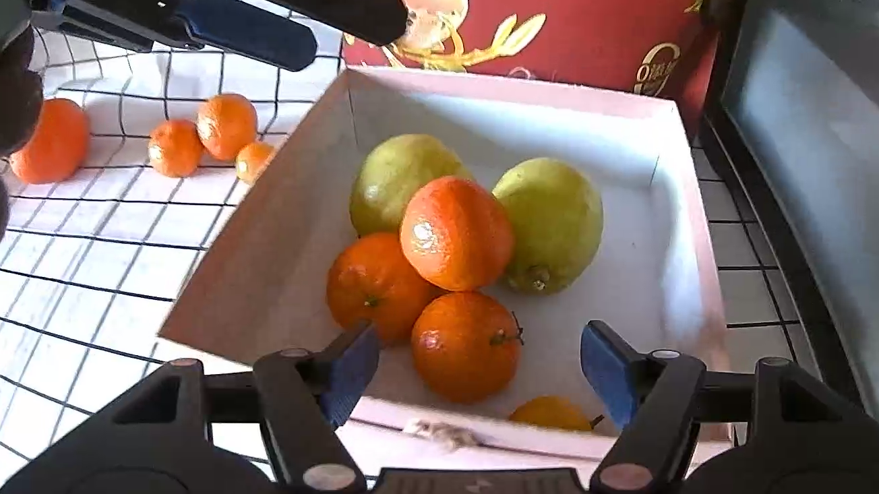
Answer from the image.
- would the orange fruit seen at column 466, row 339 be more than 3 centimetres across
- yep
- In this picture, how far from the camera is the tiny mandarin seen at column 174, row 150? In cm, please.
- 29 centimetres
